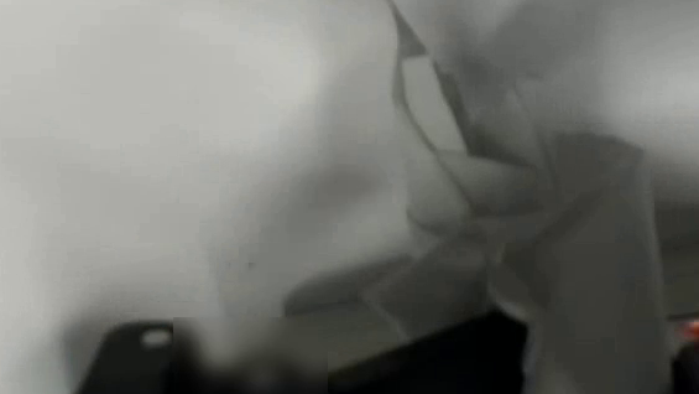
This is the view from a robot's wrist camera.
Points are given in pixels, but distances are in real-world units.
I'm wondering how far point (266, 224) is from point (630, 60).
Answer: 94 mm.
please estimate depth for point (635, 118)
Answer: 206 mm.
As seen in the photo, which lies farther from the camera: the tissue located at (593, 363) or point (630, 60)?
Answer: Point (630, 60).
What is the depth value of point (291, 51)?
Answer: 216 mm.
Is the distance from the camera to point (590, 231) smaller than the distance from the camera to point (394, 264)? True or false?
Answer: True.
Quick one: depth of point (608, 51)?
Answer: 203 mm.
